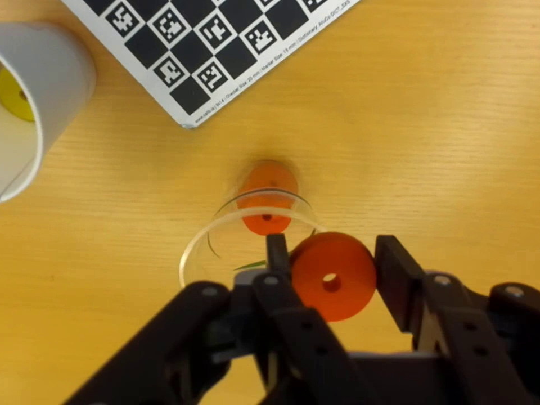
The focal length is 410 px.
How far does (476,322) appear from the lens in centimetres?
10.0

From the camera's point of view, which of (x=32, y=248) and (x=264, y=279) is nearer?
(x=264, y=279)

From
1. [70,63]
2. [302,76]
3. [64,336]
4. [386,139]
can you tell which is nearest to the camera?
[70,63]

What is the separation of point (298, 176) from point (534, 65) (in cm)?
17.1

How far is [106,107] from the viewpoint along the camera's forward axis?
0.948 feet

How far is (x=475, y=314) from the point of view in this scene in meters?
0.103

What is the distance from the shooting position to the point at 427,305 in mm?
115

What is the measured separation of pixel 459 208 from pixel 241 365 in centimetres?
26.4

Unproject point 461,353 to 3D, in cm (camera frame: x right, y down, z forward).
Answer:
(4.0, 3.2, 8.8)

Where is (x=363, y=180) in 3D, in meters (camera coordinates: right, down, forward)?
(0.072, -0.017, 0.318)

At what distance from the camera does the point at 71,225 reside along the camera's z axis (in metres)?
0.339

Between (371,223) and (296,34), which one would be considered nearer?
(296,34)

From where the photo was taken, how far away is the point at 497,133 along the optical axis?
300 mm

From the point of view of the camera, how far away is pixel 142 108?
28.9cm

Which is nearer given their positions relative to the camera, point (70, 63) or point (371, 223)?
point (70, 63)

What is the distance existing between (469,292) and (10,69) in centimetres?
19.4

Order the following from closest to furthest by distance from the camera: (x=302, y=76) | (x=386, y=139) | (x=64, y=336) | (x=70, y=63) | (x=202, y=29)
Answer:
(x=70, y=63) < (x=202, y=29) < (x=302, y=76) < (x=386, y=139) < (x=64, y=336)

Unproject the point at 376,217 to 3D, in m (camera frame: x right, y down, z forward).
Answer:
(0.086, 0.013, 0.336)

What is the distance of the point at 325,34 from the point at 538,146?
0.579 ft

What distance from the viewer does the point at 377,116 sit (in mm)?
293

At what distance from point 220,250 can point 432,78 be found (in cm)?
20.8

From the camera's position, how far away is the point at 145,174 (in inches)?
12.42

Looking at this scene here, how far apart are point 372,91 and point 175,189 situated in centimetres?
16.3
